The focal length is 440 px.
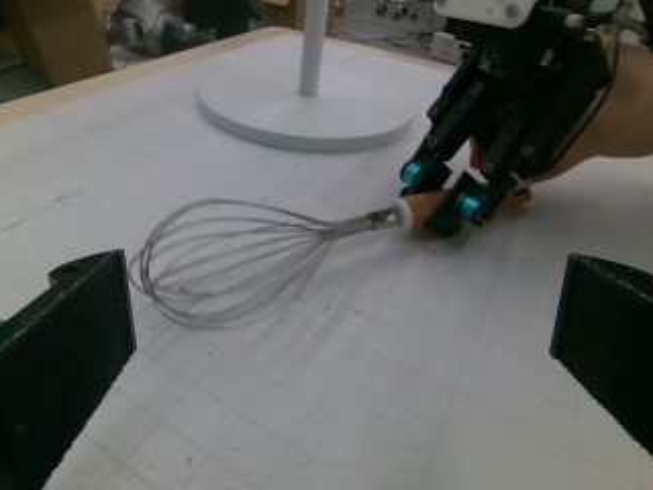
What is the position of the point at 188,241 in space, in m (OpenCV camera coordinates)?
(-0.081, -0.002, 0.254)

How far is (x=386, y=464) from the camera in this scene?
16.8cm

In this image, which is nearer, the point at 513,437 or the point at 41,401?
the point at 41,401

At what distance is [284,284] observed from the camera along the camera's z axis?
237 mm

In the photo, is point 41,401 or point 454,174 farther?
point 454,174

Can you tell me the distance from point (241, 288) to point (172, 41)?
2302 mm

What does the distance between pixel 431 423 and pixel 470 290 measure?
0.091 m

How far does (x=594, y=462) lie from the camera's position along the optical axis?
0.181 metres

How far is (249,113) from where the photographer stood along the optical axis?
0.383 metres

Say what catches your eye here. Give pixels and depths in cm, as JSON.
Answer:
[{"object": "whisk", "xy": [254, 254], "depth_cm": 25.3}]

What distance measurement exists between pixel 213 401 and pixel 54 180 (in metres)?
0.205

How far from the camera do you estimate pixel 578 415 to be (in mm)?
197

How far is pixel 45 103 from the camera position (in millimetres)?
381

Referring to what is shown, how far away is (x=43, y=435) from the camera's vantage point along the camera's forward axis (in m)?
0.061

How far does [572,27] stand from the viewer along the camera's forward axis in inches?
8.89

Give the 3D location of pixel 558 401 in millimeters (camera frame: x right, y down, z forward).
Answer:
(102, 69, 201)

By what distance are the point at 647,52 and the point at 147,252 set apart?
31.0 centimetres

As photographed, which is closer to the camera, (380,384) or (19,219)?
(380,384)
